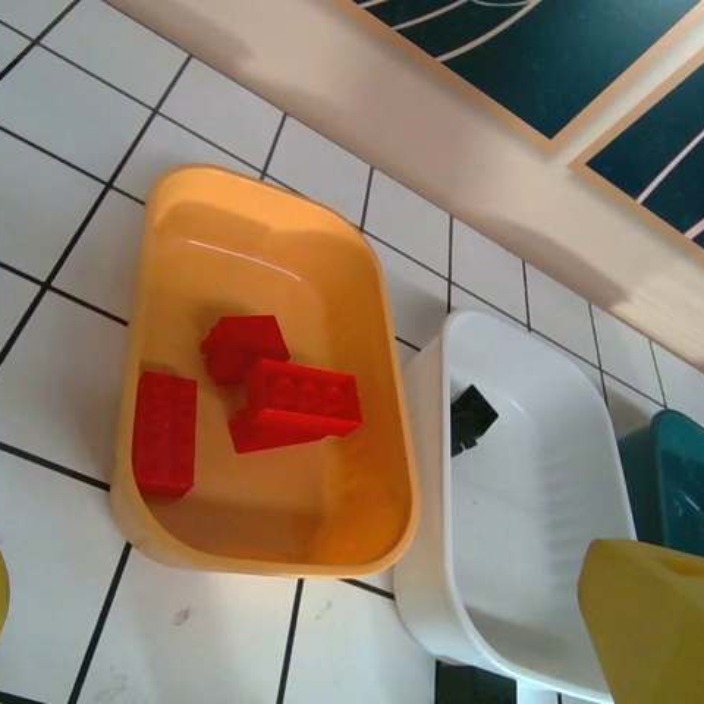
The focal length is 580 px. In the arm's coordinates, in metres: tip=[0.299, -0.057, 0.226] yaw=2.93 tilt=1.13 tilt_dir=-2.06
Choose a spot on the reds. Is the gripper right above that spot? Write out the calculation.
Reds: at (301, 404)
Where the gripper would land: (46, 675)
Error right in the image ≈ 0.095 m
Error up in the image ≈ 0.131 m
Image right, in the arm's axes = (cos(yaw), sin(yaw)) = (cos(2.93), sin(2.93)) = (-0.978, 0.210)
Image up, in the arm's axes = (-sin(yaw), cos(yaw)) = (-0.210, -0.978)
Move = error right × image right + error up × image up = 0.095 × (-0.978, 0.210) + 0.131 × (-0.210, -0.978) = (-0.120, -0.108) m
New position = tip + move = (0.299, -0.057) + (-0.120, -0.108) = (0.179, -0.165) m
Length of the move = √((-0.120)² + (-0.108)²) = 0.161 m
Lined up (within 0.02 m)? 0.161 ≥ 0.02, so no
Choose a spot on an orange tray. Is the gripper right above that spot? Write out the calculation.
Orange tray: at (257, 266)
Where the gripper would land: (46, 675)
Error right in the image ≈ 0.088 m
Error up in the image ≈ 0.266 m
Image right, in the arm's axes = (cos(yaw), sin(yaw)) = (cos(2.93), sin(2.93)) = (-0.978, 0.210)
Image up, in the arm's axes = (-sin(yaw), cos(yaw)) = (-0.210, -0.978)
Move = error right × image right + error up × image up = 0.088 × (-0.978, 0.210) + 0.266 × (-0.210, -0.978) = (-0.142, -0.242) m
New position = tip + move = (0.299, -0.057) + (-0.142, -0.242) = (0.157, -0.299) m
Length of the move = √((-0.142)² + (-0.242)²) = 0.281 m
Lined up (within 0.02 m)? 0.281 ≥ 0.02, so no
